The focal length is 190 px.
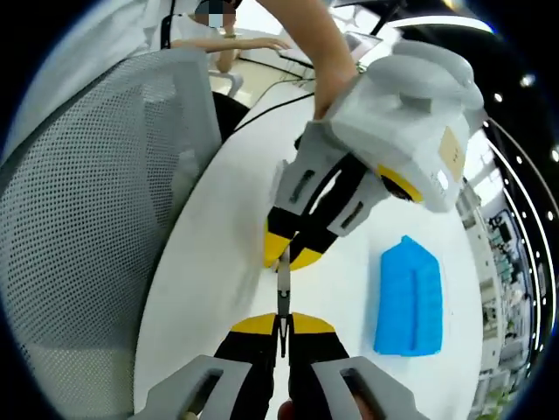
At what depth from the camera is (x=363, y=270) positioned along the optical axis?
22.9 cm

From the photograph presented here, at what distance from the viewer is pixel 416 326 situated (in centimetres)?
20.8

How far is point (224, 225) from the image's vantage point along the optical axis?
0.19m

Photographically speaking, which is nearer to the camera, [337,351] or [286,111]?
[337,351]

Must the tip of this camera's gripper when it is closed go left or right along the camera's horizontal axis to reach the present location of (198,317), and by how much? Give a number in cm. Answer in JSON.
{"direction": "left", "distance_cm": 7.7}

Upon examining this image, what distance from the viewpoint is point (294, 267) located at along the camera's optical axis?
0.16 m

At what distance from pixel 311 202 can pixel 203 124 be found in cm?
18.7

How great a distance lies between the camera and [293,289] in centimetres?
18.4

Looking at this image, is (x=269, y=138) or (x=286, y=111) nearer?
(x=269, y=138)

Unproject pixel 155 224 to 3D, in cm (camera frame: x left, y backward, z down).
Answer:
(13.7, -16.8, -0.1)

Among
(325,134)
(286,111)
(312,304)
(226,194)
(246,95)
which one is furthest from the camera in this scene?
(246,95)

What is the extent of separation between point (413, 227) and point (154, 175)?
0.48m

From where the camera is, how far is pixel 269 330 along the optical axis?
0.08m

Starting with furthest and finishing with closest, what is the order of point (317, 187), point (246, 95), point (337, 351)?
point (246, 95) > point (317, 187) > point (337, 351)

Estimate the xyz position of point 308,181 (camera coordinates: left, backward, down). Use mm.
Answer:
(-18, -122, -30)

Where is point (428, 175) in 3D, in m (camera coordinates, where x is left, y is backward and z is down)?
(-0.056, -0.052, -0.019)

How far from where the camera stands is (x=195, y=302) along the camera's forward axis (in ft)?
0.47

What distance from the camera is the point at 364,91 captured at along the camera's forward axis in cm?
5.6

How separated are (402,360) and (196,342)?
0.916 ft

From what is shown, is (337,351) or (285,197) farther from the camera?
(285,197)

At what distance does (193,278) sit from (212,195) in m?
0.10

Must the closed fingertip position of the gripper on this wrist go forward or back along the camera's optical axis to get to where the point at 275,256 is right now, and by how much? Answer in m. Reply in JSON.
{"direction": "forward", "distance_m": 0.031}

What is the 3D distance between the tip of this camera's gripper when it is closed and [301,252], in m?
0.05

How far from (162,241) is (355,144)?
0.21 m

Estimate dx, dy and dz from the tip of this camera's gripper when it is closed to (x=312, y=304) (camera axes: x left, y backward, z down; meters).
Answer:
(-0.029, -0.057, 0.022)

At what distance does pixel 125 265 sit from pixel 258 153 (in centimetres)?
23.2

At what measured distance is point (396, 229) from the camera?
308mm
